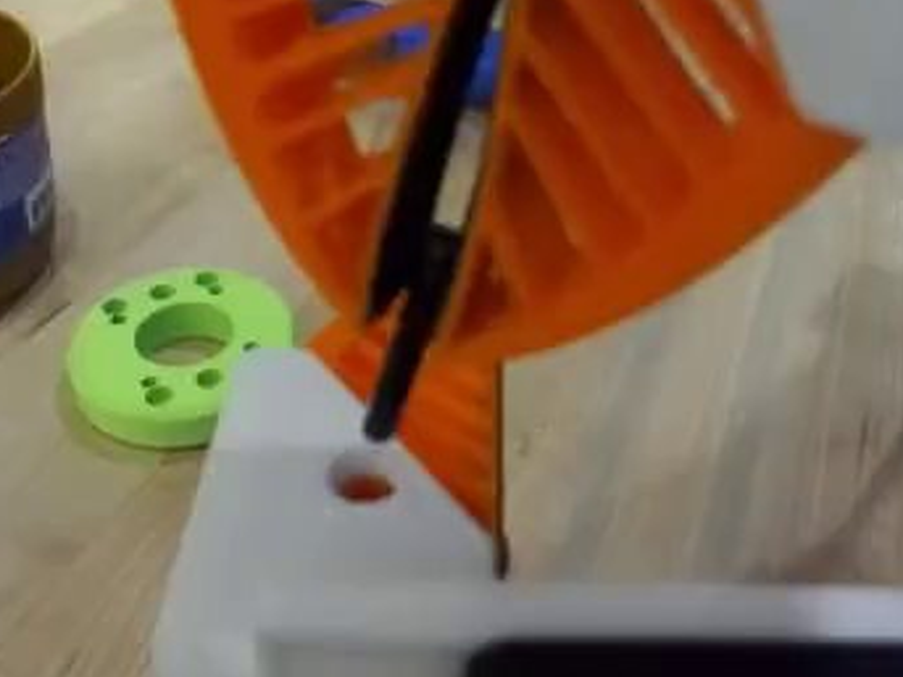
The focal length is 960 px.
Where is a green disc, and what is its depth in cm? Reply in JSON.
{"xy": [167, 333], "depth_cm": 39.8}
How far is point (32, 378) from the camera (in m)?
0.385
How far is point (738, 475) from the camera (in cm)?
37.1
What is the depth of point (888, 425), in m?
0.400
